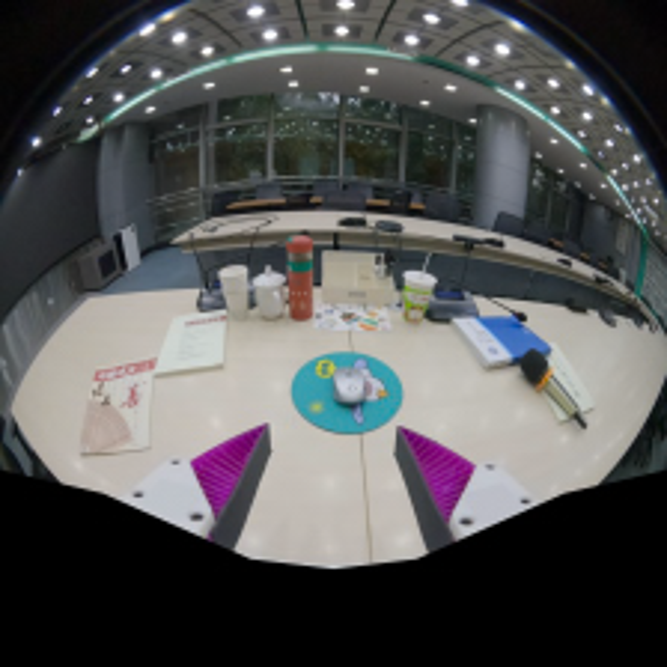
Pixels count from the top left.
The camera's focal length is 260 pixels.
How wide is the round teal disc, so I know how far to open the claw? Tell me briefly. -> The width across the round teal disc works out to 21.3 centimetres.
